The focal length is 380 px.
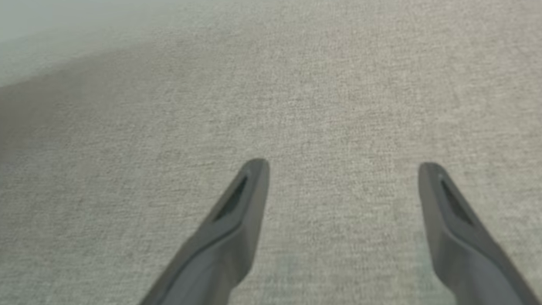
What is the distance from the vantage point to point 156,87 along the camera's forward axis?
0.24 metres

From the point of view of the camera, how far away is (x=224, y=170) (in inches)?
6.56

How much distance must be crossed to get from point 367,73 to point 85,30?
0.28 m

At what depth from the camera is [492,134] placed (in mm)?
132

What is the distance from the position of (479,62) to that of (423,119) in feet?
0.15

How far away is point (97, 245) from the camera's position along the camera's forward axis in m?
0.16

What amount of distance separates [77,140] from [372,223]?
169 millimetres

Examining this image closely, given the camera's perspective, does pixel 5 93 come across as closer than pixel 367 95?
No

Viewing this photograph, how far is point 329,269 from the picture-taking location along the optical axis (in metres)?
0.12

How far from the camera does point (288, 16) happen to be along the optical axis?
25.8cm

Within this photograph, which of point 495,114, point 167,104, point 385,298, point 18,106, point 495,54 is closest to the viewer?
point 385,298

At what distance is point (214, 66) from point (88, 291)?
0.14 m

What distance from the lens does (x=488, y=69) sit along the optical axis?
15.7 centimetres

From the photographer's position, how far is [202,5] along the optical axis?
12.87 inches

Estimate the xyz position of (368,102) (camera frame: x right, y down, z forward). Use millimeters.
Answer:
(43, -23, 166)

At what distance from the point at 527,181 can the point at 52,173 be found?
213mm

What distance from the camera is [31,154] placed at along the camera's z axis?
0.746 feet

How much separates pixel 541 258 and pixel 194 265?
96mm

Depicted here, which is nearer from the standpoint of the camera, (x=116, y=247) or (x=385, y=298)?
(x=385, y=298)

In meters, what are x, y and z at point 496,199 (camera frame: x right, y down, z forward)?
(0.074, 0.016, 0.114)

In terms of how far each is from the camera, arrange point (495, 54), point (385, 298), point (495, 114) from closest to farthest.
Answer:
point (385, 298) → point (495, 114) → point (495, 54)

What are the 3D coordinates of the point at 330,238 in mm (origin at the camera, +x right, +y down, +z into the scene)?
(20, 29, 127)

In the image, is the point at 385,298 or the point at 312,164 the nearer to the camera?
the point at 385,298
